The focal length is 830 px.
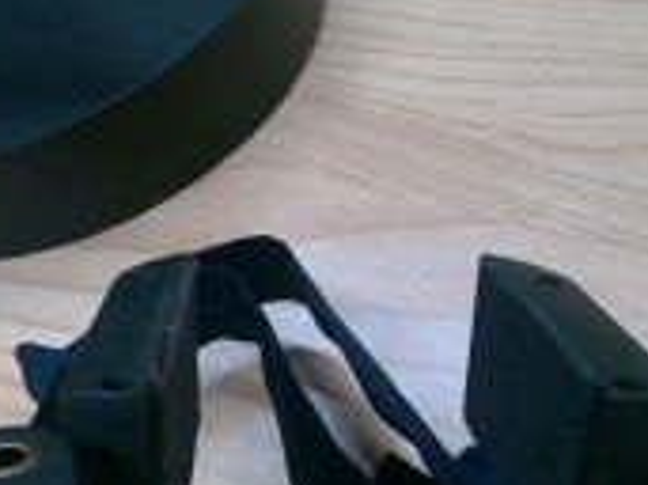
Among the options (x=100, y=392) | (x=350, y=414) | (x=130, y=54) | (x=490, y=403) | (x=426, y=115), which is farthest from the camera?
(x=130, y=54)

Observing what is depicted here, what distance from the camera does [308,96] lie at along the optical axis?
189 mm

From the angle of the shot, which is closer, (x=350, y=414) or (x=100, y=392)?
(x=100, y=392)

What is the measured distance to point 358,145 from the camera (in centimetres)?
17.7

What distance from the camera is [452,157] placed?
171mm

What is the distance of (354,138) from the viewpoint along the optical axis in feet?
0.588

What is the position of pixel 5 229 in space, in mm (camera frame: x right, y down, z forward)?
(-66, -3, 166)

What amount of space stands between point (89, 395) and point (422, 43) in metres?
0.143

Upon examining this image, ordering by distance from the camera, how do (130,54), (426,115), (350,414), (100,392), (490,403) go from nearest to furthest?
(100,392) → (490,403) → (350,414) → (426,115) → (130,54)

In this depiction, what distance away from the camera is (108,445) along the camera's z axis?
0.072 meters

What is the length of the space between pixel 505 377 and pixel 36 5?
0.183 meters

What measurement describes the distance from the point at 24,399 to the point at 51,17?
0.378ft

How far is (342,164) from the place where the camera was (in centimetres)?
17.5

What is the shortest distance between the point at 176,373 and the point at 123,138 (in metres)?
0.084

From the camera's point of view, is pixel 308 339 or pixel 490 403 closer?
pixel 490 403

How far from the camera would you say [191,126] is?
16.7 cm

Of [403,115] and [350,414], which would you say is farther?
[403,115]

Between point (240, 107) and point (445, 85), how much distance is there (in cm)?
4.5

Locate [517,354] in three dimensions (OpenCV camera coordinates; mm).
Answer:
(21, 12, 90)

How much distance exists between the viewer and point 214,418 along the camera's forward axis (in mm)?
143

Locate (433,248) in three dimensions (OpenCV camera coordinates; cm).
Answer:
(2.1, 0.1, 15.9)

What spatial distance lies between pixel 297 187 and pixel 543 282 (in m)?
0.085

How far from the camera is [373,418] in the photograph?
13.6cm
